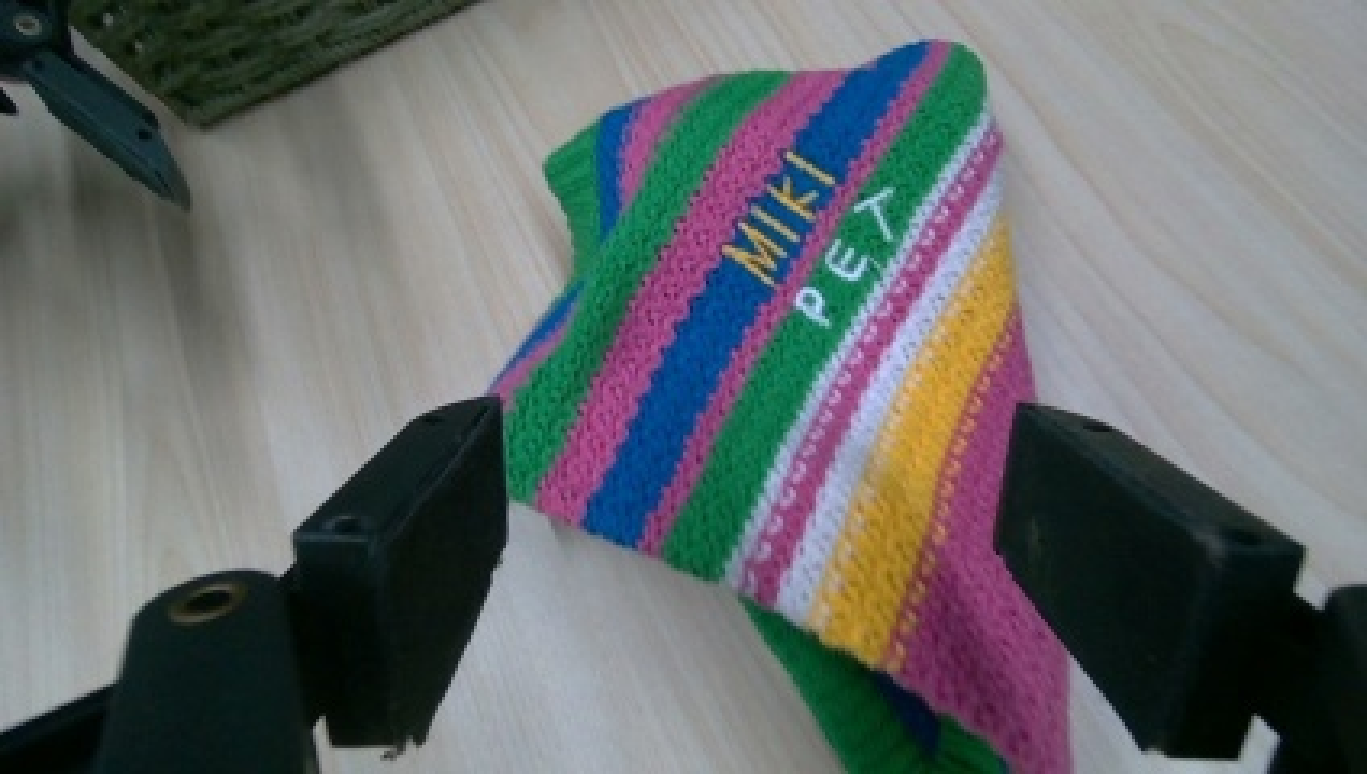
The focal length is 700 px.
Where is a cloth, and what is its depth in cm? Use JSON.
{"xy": [775, 324], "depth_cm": 16.0}
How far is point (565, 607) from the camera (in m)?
0.19
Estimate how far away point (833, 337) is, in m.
0.16
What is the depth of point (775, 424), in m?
0.15
